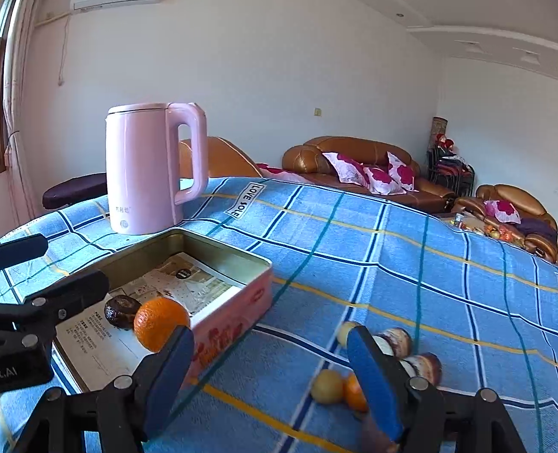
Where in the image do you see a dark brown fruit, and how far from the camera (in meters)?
[121, 311], 0.199 meters

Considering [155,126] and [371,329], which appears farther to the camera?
[155,126]

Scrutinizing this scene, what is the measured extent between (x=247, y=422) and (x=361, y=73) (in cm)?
348.5

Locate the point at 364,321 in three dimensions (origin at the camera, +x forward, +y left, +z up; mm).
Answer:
(239, -86, -92)

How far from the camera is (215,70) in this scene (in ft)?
6.655

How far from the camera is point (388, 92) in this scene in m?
3.045

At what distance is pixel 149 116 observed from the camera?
1.126 feet

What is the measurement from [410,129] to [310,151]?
208.0 cm

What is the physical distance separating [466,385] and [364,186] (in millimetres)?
2271

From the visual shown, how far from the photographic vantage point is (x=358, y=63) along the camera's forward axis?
2.679 m

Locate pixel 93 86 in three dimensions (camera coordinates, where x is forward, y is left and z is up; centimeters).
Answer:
(153.7, 148.7, 122.2)

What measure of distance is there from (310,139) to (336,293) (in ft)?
8.805

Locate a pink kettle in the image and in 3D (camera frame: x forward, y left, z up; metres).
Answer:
(150, 166), at (0.374, 0.200, 0.100)

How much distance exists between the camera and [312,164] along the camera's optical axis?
2405 mm

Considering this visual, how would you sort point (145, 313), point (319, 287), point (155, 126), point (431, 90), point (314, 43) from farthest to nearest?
point (431, 90)
point (314, 43)
point (155, 126)
point (319, 287)
point (145, 313)

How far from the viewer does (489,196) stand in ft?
9.000

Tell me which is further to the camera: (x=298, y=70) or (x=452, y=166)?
(x=452, y=166)

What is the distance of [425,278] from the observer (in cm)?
30.7

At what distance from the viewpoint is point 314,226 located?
0.410 metres

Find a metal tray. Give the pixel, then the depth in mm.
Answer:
(223, 256), 287 mm
